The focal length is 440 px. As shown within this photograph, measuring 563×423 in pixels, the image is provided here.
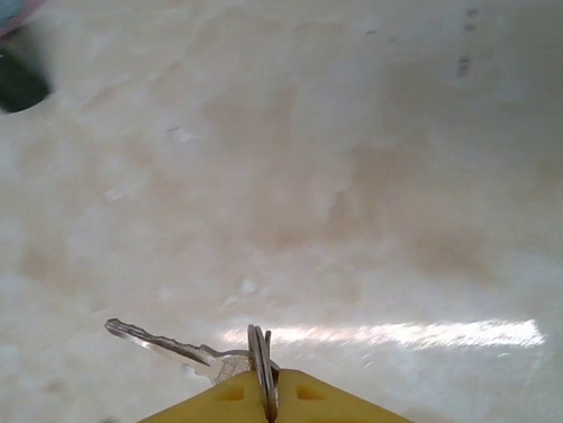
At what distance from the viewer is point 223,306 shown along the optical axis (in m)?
0.20

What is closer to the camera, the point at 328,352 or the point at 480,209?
the point at 480,209

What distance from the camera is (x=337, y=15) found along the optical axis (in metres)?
0.16

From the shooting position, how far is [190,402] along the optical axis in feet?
0.25

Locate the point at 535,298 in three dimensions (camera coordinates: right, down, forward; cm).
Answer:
(8.8, 3.0, 15.5)

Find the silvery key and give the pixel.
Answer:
(157,344)

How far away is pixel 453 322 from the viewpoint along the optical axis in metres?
0.17

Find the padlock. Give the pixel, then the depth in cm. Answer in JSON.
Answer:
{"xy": [6, 80], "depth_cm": 19.9}

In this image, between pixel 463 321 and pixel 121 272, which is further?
pixel 121 272

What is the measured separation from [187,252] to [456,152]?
123 mm

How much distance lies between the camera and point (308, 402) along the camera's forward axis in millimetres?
76

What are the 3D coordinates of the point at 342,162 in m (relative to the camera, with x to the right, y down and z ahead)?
(0.023, -0.019, 0.171)

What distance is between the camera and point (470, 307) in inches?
6.43

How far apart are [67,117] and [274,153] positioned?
0.11 metres

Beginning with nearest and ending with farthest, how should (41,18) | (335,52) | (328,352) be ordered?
(335,52), (328,352), (41,18)

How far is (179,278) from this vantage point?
210mm

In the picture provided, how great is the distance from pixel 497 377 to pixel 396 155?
0.09 metres

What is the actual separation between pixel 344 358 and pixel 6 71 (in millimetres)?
197

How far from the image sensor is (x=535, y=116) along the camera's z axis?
145 millimetres
